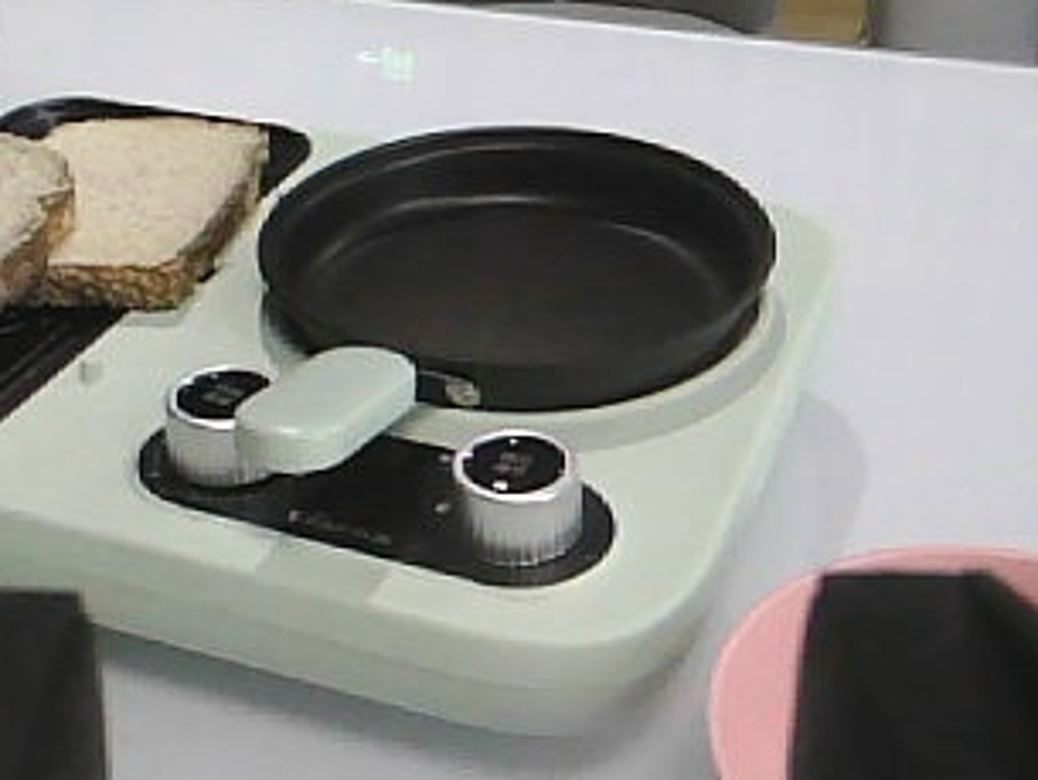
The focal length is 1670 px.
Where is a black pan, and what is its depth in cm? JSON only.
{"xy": [542, 267], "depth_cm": 56.2}
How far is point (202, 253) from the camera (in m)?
0.55
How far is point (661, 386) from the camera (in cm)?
48.1
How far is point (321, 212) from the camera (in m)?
0.57
